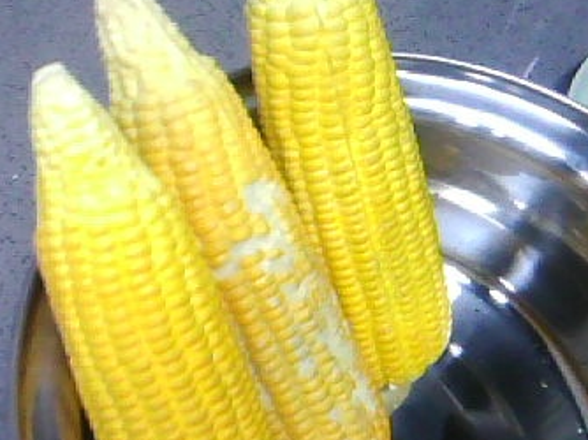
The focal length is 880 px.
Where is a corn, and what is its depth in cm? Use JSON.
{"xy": [155, 351], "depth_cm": 22.7}
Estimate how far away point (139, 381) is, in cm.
22.8
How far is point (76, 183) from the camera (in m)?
0.220
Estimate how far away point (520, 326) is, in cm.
34.3
